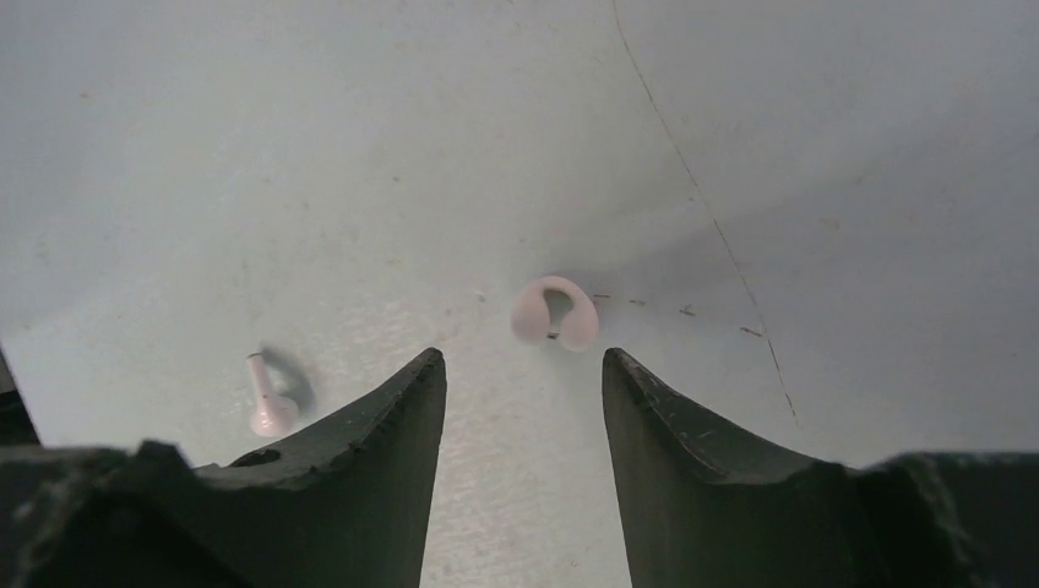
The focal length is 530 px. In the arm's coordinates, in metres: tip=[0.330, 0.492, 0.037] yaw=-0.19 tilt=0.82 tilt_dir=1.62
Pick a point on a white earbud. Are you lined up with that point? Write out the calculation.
White earbud: at (532, 321)
Where the gripper would land if it went straight down: (542, 341)
Error right in the image ≈ -0.003 m
Error up in the image ≈ 0.006 m
Image right, in the arm's axes = (cos(yaw), sin(yaw)) = (cos(-0.19), sin(-0.19)) = (0.982, -0.189)
Image up, in the arm's axes = (-sin(yaw), cos(yaw)) = (0.189, 0.982)
Move = error right × image right + error up × image up = -0.003 × (0.982, -0.189) + 0.006 × (0.189, 0.982) = (-0.002, 0.006) m
New position = tip + move = (0.330, 0.492) + (-0.002, 0.006) = (0.328, 0.498) m
Length of the move = √((-0.002)² + 0.006²) = 0.006 m
Lined up (within 0.02 m)? 0.006 < 0.02, so yes
